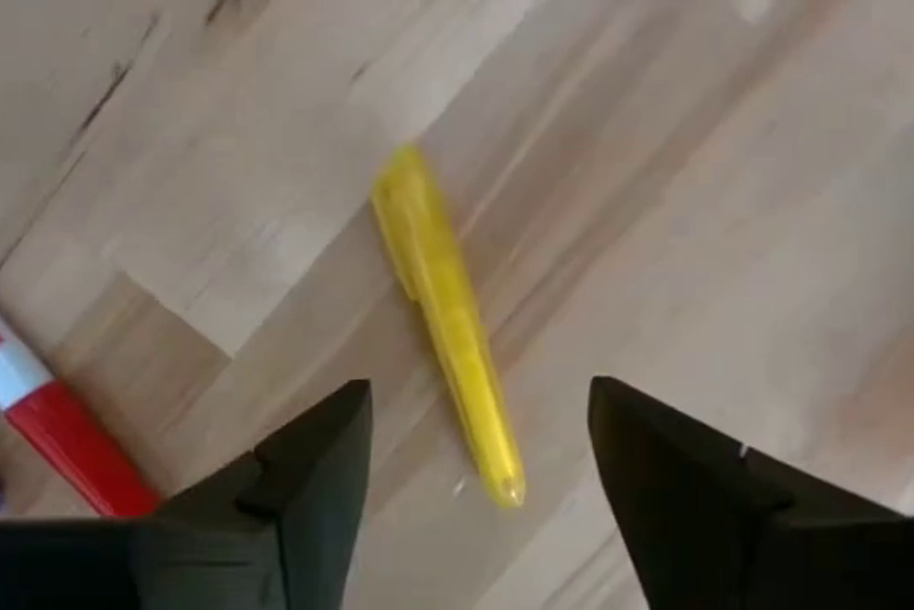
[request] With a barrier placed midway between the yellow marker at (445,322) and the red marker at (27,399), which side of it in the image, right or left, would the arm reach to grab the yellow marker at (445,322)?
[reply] Right
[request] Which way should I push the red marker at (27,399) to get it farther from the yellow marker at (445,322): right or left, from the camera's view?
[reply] Left
